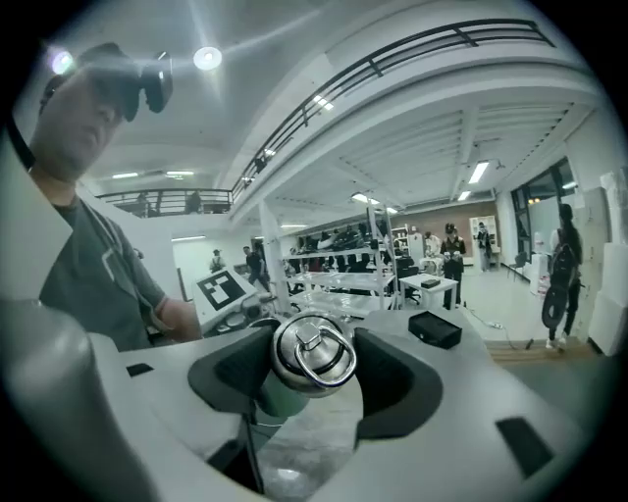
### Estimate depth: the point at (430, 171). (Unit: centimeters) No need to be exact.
Approximately 261cm.

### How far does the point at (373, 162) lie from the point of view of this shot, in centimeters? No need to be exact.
238cm from the camera.

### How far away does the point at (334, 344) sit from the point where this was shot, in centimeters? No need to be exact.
Somewhere near 9cm.

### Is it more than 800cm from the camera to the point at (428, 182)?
no

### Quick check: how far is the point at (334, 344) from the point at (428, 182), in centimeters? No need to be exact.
Close to 499cm.

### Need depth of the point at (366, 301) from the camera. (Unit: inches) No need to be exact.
About 86in.

